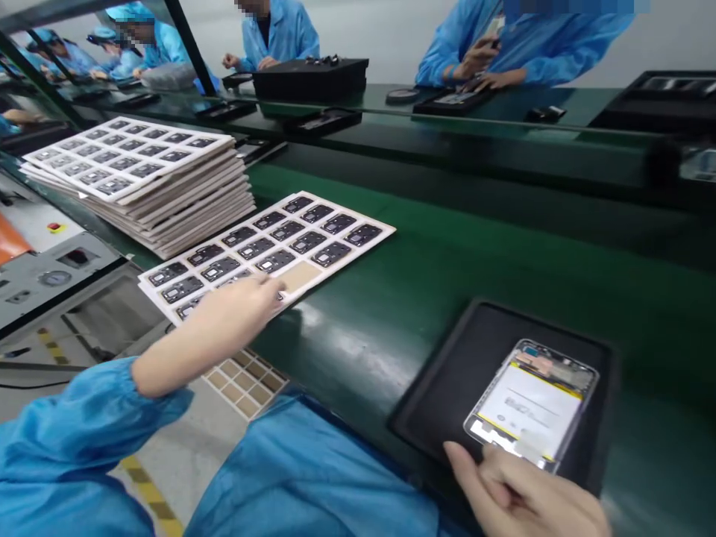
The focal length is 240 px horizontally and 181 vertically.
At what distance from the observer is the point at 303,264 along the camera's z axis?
1.324 ft

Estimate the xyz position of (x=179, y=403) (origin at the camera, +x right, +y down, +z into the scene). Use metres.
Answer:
(-0.175, 0.179, 0.199)

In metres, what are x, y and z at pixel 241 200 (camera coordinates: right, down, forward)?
(-0.254, -0.197, 0.486)

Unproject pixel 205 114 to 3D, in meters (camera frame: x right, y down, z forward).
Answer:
(-0.636, -0.860, 0.904)

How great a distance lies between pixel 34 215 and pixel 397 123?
1.172 m

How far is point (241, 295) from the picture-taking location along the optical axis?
0.761 feet

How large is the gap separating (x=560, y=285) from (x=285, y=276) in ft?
1.246

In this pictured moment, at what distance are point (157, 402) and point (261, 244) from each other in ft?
1.115

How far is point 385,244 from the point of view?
1.487 feet

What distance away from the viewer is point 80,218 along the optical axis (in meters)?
0.475

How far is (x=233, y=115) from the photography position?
959mm

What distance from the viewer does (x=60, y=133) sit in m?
0.630

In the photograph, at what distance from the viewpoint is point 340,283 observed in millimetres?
394

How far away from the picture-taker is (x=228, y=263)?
399mm

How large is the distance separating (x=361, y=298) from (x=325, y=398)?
0.593 ft

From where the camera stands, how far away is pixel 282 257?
1.357 ft

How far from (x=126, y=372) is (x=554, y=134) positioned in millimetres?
1129

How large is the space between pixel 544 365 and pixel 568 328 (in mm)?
71
